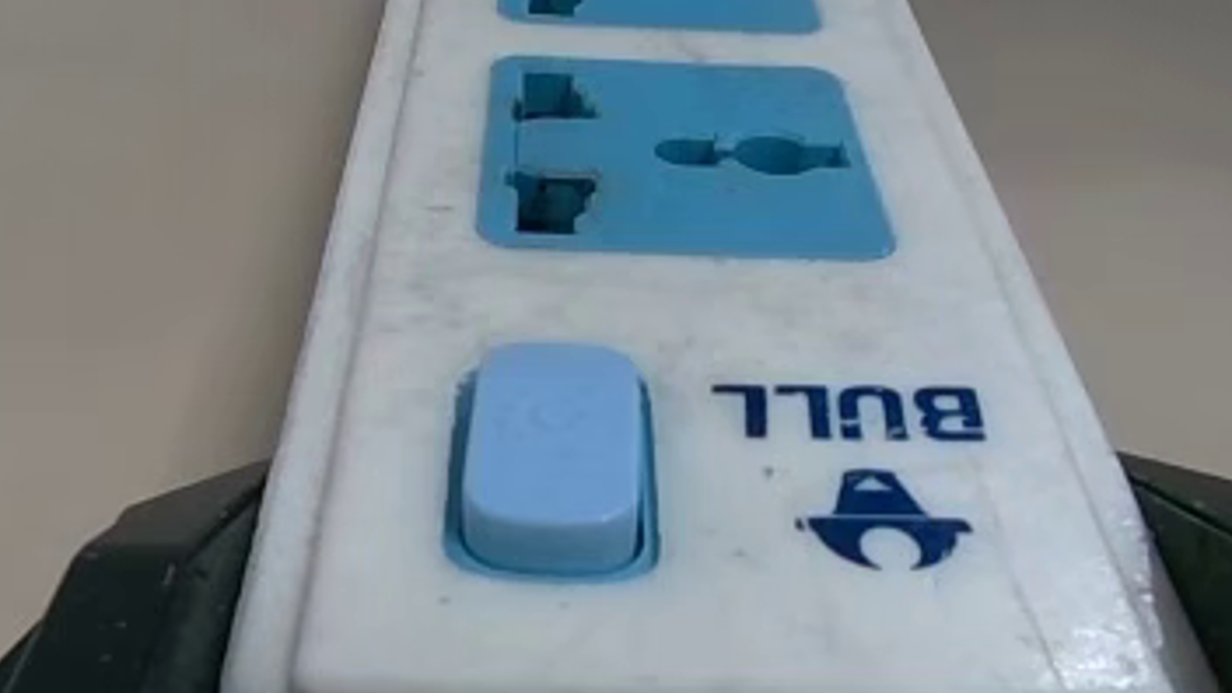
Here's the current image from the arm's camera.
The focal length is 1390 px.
Prompt: Suppose a life-size photo of the switch is scaled to the real-world size of the power strip. Does it get enlarged?
Response: Yes.

Prompt: Along a one-metre shelf, which could you line up more of, end to end: the switch or the power strip?
Response: The switch.

